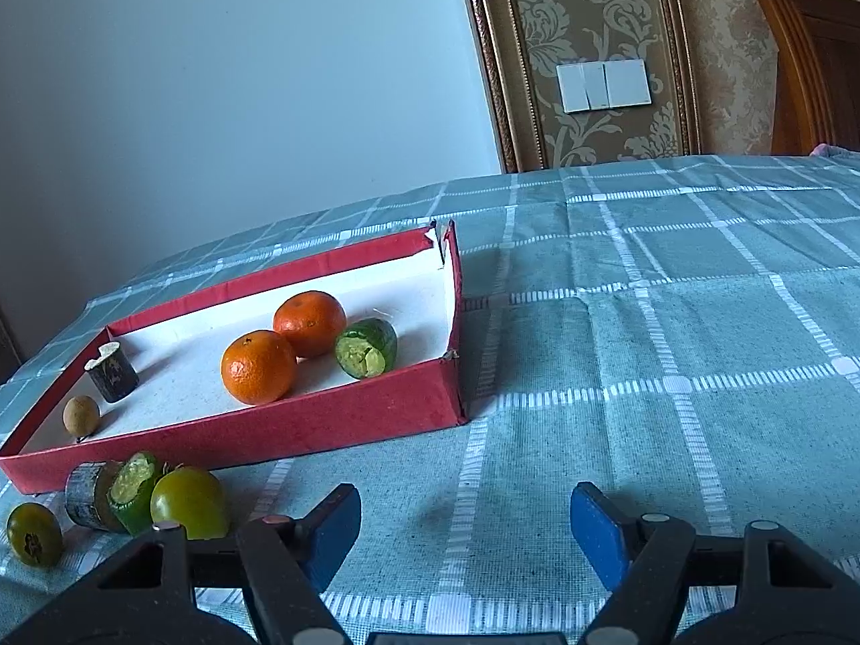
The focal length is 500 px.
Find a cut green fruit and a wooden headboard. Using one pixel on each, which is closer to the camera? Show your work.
Cut green fruit: at (365, 349), depth ≈ 25.2 cm
Wooden headboard: at (840, 59), depth ≈ 69.9 cm
Depths: 25.2 < 69.9
Answer: cut green fruit
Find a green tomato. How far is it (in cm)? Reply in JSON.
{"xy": [187, 497], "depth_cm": 17.0}
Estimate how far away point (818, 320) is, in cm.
22.4
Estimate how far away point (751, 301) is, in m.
0.25
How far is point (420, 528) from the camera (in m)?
0.17
